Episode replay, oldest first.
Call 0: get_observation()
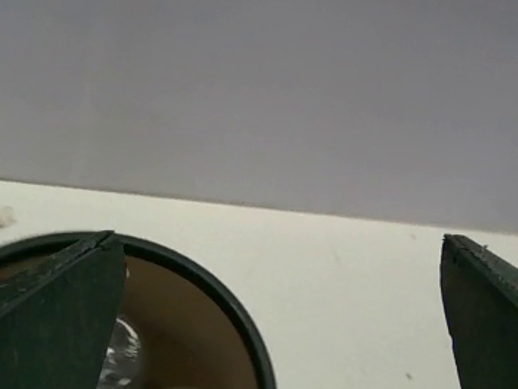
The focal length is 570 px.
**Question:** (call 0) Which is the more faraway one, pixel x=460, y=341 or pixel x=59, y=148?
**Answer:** pixel x=59, y=148

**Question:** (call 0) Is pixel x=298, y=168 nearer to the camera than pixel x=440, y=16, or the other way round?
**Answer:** pixel x=440, y=16

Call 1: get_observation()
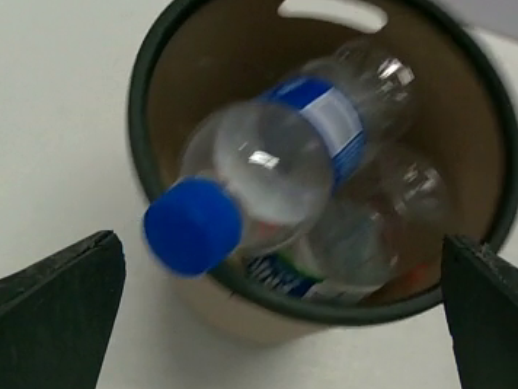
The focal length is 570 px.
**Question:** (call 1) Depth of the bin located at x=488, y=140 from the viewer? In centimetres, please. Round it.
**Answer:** approximately 30 centimetres

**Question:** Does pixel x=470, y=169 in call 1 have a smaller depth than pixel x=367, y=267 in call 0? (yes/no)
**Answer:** yes

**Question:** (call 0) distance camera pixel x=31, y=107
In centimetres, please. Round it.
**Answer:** approximately 56 centimetres

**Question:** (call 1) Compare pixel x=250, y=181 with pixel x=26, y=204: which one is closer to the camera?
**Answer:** pixel x=250, y=181

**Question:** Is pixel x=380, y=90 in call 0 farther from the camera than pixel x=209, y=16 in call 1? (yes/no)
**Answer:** yes

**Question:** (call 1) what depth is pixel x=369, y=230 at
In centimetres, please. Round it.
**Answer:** approximately 30 centimetres

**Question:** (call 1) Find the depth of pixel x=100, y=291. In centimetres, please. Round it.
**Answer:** approximately 14 centimetres

